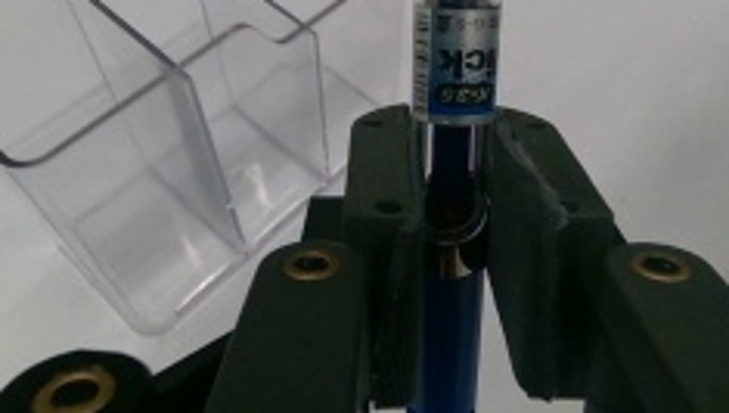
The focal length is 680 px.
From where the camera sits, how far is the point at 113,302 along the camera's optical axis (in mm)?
221

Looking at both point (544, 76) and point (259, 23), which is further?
point (544, 76)

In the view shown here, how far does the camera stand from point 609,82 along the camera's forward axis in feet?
0.932

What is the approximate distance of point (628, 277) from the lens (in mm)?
70

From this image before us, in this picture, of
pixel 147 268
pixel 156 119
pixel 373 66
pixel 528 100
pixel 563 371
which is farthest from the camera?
pixel 528 100

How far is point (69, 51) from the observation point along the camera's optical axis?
8.12 inches

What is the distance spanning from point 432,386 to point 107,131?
9.3cm

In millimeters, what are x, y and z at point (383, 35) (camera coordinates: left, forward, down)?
(-6, 220, -57)

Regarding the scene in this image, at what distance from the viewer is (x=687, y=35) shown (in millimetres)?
298

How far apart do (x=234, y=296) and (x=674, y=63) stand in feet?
0.697

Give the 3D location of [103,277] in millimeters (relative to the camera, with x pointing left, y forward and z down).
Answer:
(72, 193, 19)

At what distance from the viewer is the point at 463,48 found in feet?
0.252

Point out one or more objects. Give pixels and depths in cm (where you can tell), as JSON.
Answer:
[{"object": "blue pen", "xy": [460, 4], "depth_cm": 7.5}, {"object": "clear plastic holder", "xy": [165, 97]}]

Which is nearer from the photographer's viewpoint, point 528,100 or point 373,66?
point 373,66

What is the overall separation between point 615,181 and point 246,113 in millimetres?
149

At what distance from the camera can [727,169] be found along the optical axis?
260 mm

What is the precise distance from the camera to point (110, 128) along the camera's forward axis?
15.4 cm

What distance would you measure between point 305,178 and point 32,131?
0.088 m
